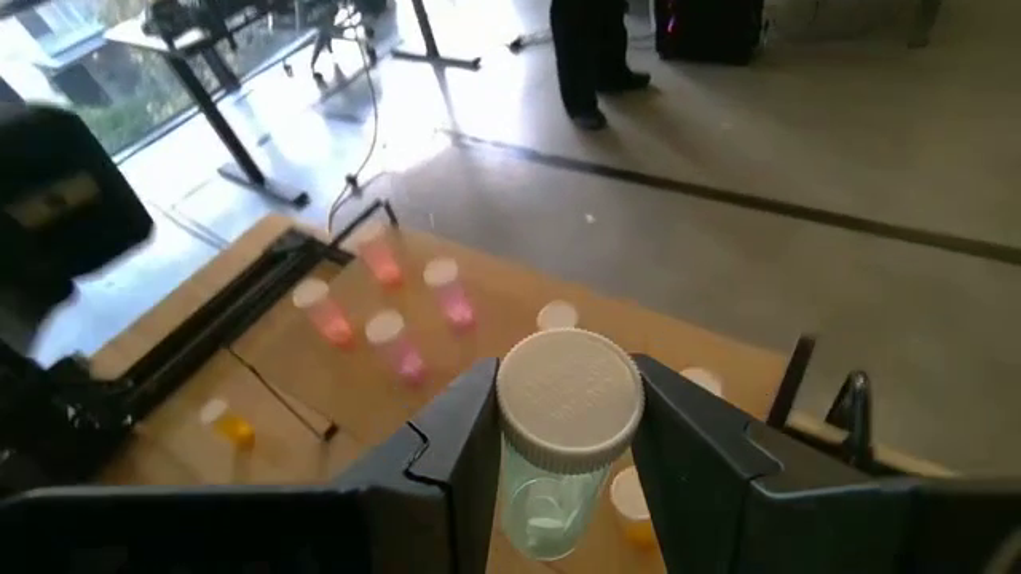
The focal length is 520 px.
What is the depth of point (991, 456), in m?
1.163
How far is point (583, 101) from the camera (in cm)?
243.8
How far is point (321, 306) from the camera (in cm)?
41.5
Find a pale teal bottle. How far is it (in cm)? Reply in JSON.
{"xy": [568, 380], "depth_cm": 9.0}
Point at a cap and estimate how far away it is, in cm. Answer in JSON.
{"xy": [310, 292], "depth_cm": 41.2}
